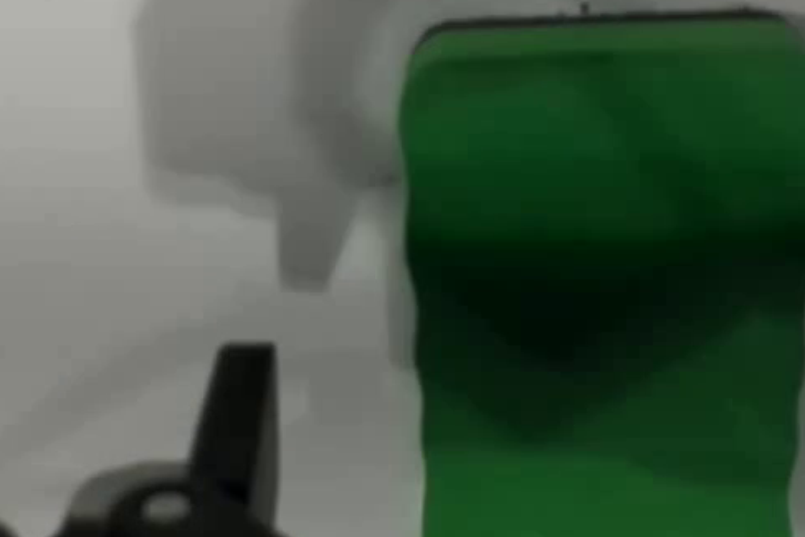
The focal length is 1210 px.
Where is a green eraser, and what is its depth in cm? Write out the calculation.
Location: (615, 139)
Endpoints: (415, 346), (803, 332)
Size in pixels = √((803 − 415)² + (346 − 332)²) = 388 px
Actual size ≈ 5.2 cm
Distance from the camera = focal length × actual size / size in pixels = 1210 × 5.2 / 388 = 16.2 cm
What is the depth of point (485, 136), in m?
0.15
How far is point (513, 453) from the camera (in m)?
0.17
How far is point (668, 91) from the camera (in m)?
0.15
